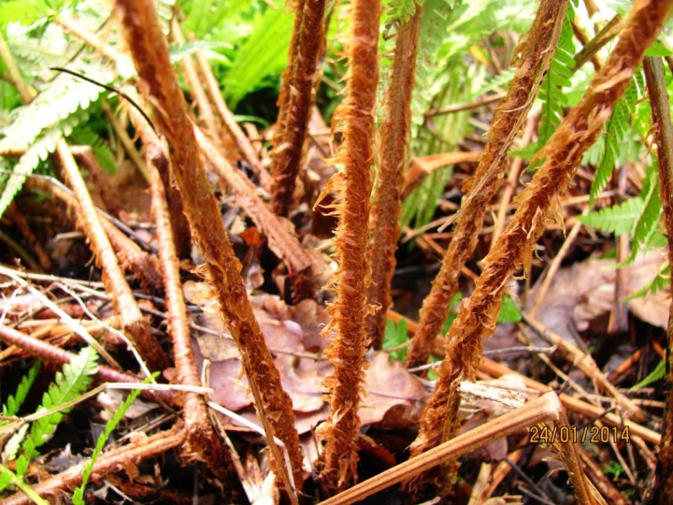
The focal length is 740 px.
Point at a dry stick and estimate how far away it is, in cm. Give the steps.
Pixel: (181, 337)
Edges: (148, 126), (221, 480)
Size in pixels = sqrt((221 - 148)^2 + (480 - 126)^2) = 361 px
Physical size ≈ 21.2 cm
Depth = focal length * physical size / size in pixels = 740 * 21.2 / 361 = 43.5 cm
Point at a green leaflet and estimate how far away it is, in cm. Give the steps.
Pixel: (57, 398)
Edges: (16, 472), (93, 348)
Size in pixels = sqrt((93 - 16)^2 + (472 - 348)^2) = 146 px
Physical size ≈ 8.3 cm
Depth = focal length * physical size / size in pixels = 740 * 8.3 / 146 = 42.1 cm
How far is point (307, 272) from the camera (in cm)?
50.4
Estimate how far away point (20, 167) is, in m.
0.508
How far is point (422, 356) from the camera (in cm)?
45.7
